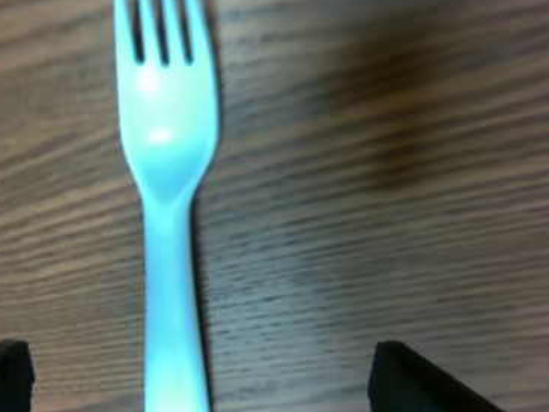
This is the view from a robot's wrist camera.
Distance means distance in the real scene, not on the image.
The Euclidean distance from pixel (328,81) to pixel (193,116) measures 3.3 cm.
The range from the camera to pixel (418,172) is 12.6 cm.
The scene depth at pixel (106,0) is 11.2 cm.
Pixel (163,343) sits 14.4 cm from the camera.
